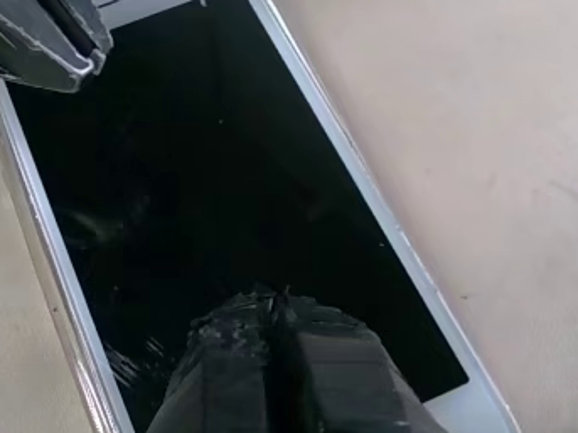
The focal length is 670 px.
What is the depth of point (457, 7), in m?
0.150
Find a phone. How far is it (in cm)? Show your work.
Position in the image: (201, 176)
Endpoints: (69, 357), (374, 184)
Apparent size = √((374 − 69)² + (357 − 184)²) = 351 px
Actual size ≈ 6.6 cm
Distance = focal length × actual size / apparent size = 670 × 6.6 / 351 = 12.6 cm
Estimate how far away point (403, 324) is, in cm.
11.9
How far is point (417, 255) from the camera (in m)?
0.126
